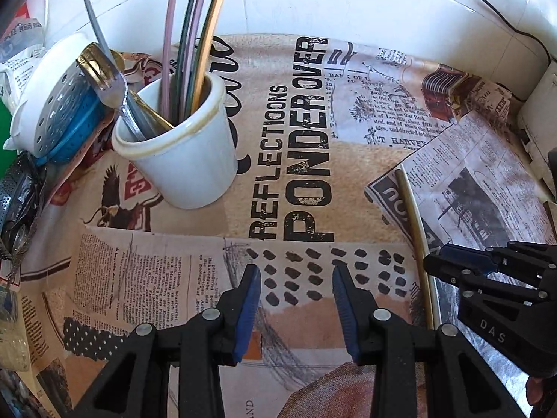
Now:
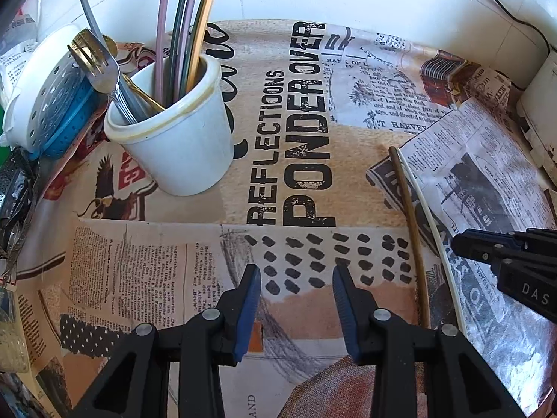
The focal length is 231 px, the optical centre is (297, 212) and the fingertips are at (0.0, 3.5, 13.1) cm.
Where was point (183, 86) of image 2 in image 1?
[189, 102]
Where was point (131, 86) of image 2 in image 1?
[138, 101]
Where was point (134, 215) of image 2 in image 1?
[140, 225]
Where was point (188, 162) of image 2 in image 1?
[193, 177]
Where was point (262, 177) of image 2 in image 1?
[264, 193]
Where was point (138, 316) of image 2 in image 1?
[142, 323]
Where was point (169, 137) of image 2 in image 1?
[175, 154]
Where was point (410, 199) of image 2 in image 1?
[408, 214]
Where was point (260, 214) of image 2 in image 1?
[262, 228]
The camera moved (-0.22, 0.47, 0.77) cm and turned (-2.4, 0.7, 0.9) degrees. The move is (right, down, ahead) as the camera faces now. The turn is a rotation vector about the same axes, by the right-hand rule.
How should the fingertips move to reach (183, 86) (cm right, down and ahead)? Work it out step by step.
In image 1: (189, 102)
Lens distortion: too large to triangulate
Depth ≈ 13.7 cm
Right of the camera ≈ -8.4 cm
Down from the camera ≈ -9.3 cm
Offset = (right, down, depth) - fingertips = (-8.4, -9.3, 13.7) - (0.0, 3.5, 13.1) = (-8.4, -12.8, 0.6) cm
Would closing now pinch that exact spot? no
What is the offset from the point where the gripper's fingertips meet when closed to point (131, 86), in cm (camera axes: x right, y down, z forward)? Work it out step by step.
In image 1: (138, 101)
Lens distortion: too large to triangulate
Depth ≈ 12.1 cm
Right of the camera ≈ -12.6 cm
Down from the camera ≈ -9.5 cm
Offset = (right, down, depth) - fingertips = (-12.6, -9.5, 12.1) - (0.0, 3.5, 13.1) = (-12.6, -13.0, -1.0) cm
Would closing now pinch that exact spot? no
